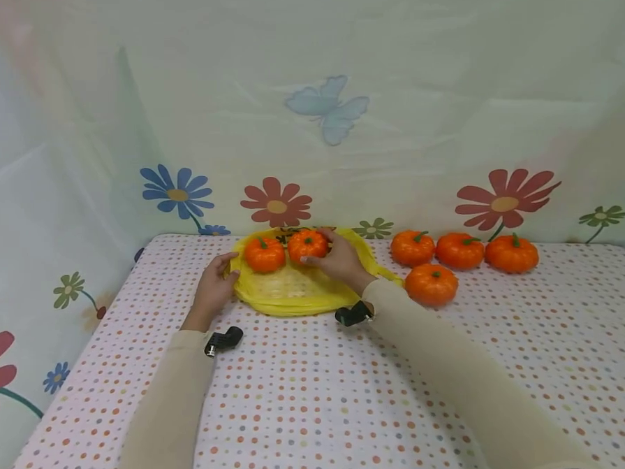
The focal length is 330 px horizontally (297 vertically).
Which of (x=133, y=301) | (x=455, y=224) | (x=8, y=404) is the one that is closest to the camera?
(x=8, y=404)

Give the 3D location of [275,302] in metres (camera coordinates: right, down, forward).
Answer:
(-0.070, 0.139, 0.607)

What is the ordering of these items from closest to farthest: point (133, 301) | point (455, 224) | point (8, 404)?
point (8, 404), point (133, 301), point (455, 224)

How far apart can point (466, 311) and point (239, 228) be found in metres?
0.490

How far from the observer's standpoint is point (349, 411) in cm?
48.0

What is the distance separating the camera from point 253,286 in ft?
2.151

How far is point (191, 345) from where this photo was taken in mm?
490

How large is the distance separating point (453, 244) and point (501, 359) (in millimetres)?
228

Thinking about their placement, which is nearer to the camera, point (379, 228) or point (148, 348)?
point (148, 348)

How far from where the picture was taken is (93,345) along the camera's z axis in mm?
553

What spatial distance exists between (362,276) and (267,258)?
20.3 cm

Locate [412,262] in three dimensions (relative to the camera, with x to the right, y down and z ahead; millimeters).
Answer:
(190, 59, 656)

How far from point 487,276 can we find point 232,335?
0.492m

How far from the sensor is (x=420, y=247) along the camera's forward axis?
0.658 metres

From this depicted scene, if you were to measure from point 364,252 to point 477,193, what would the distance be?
0.235 m

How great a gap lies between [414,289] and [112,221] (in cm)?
60.5

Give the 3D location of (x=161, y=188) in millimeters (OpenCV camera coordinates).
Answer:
(-311, -106, 658)

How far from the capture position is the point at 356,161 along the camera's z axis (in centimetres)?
59.6

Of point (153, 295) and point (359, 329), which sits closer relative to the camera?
point (359, 329)

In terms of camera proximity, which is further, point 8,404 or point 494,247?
point 494,247

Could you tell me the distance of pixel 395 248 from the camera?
2.261 ft

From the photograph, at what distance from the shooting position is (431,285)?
0.591 metres

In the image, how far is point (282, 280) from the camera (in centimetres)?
66.0
